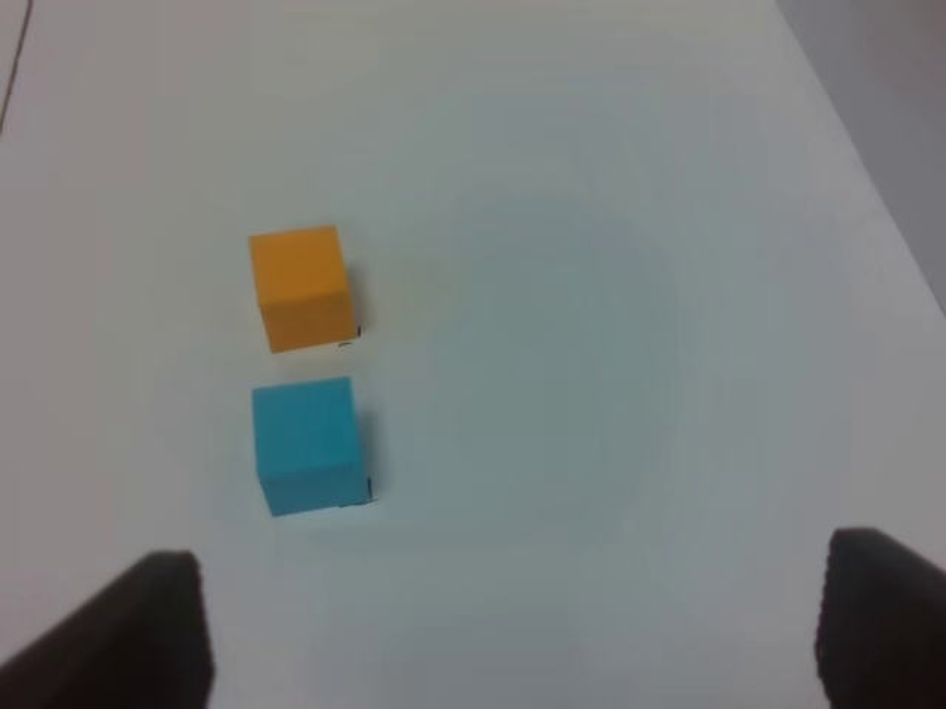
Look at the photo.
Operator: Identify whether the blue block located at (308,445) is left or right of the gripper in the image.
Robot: left
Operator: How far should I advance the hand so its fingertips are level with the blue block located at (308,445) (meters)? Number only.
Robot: 0.219
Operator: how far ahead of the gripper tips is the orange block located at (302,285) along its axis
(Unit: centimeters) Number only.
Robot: 28.7
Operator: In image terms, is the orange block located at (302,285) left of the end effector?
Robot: yes
